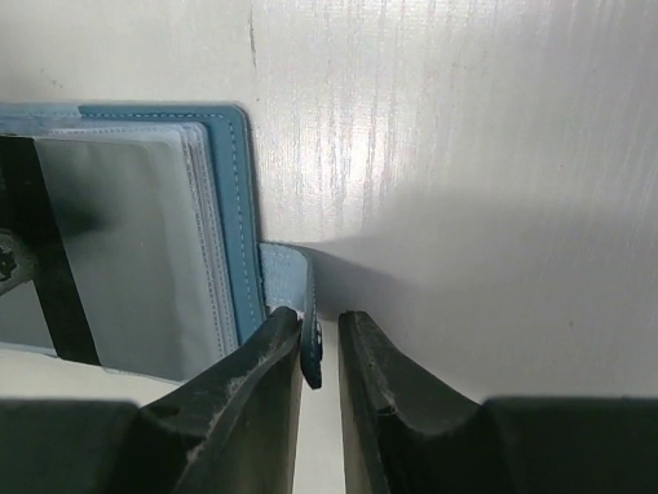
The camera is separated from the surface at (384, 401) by 7.9 cm.
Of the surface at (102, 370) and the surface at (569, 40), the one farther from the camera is the surface at (102, 370).
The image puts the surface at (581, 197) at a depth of 11.7 cm.
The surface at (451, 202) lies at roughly 12.9 cm from the camera.
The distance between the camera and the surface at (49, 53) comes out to 15.8 cm.
